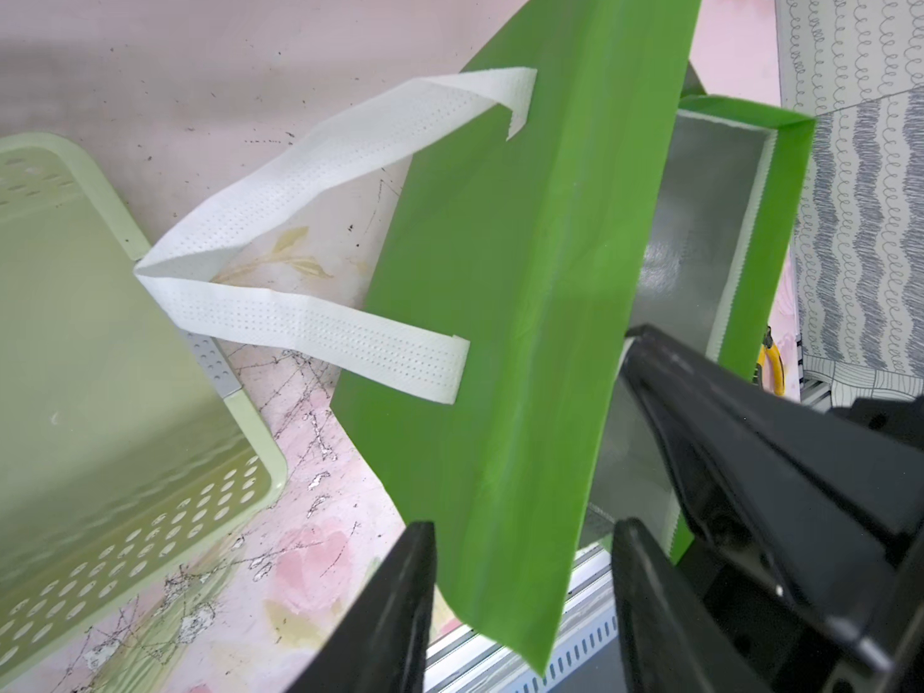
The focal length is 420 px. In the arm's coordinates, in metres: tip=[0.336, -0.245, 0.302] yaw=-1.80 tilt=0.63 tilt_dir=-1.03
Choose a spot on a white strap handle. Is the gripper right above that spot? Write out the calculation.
White strap handle: pixel (408, 358)
Where the gripper would land: (361, 358)
Gap right in the image ≈ -0.010 m (measured in the arm's xy plane; from this camera angle, the point appears right of the landing spot)
Gap up in the image ≈ 0.030 m
Image right, in the arm's axes = (cos(yaw), sin(yaw)) = (cos(-1.80), sin(-1.80)) = (-0.227, -0.974)
Image up, in the arm's axes = (-sin(yaw), cos(yaw)) = (0.974, -0.227)
Move = gap right × image right + gap up × image up = -0.010 × (-0.227, -0.974) + 0.030 × (0.974, -0.227) = (0.031, 0.003) m
Goal = tip + move = (0.336, -0.245) + (0.031, 0.003) = (0.367, -0.242) m
Length of the move = √(0.031² + 0.003²) = 0.031 m
Lined up (within 0.02 m)? 0.031 ≥ 0.02, so no
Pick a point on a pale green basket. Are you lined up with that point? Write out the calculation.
Pale green basket: pixel (101, 447)
Where the gripper would land: (361, 358)
Gap right in the image ≈ -0.161 m
Gap up in the image ≈ -0.044 m
Image right, in the arm's axes = (cos(yaw), sin(yaw)) = (cos(-1.80), sin(-1.80)) = (-0.227, -0.974)
Image up, in the arm's axes = (-sin(yaw), cos(yaw)) = (0.974, -0.227)
Move = gap right × image right + gap up × image up = -0.161 × (-0.227, -0.974) + (-0.044) × (0.974, -0.227) = (-0.006, 0.167) m
Goal = tip + move = (0.336, -0.245) + (-0.006, 0.167) = (0.330, -0.078) m
Length of the move = √((-0.006)² + 0.167²) = 0.167 m
Lined up (within 0.02 m)? 0.167 ≥ 0.02, so no
